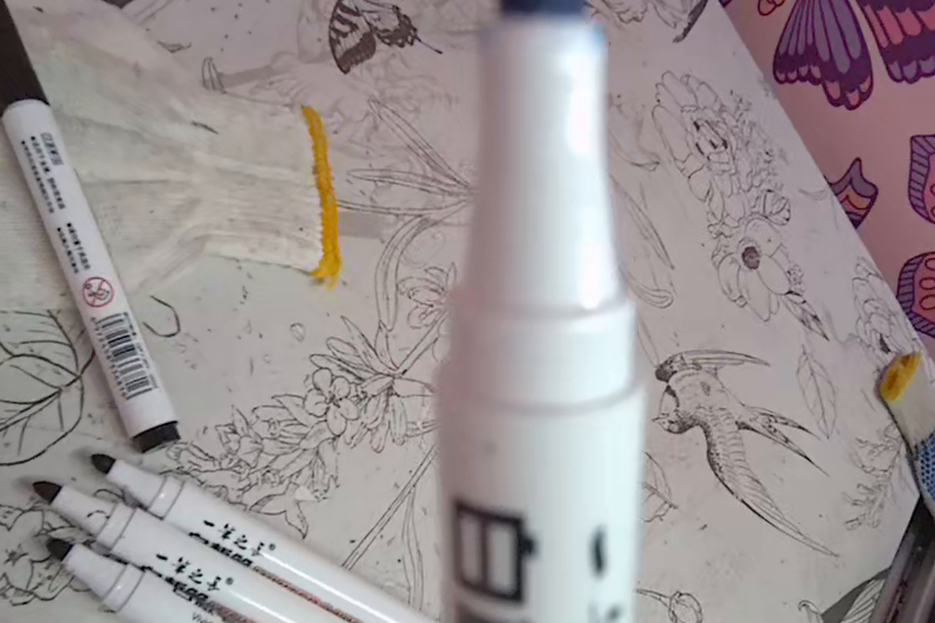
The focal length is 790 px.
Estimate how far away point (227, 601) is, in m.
0.233
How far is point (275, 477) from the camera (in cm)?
26.6
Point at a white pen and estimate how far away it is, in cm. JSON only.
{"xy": [544, 408], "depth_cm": 4.7}
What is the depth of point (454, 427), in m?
0.049
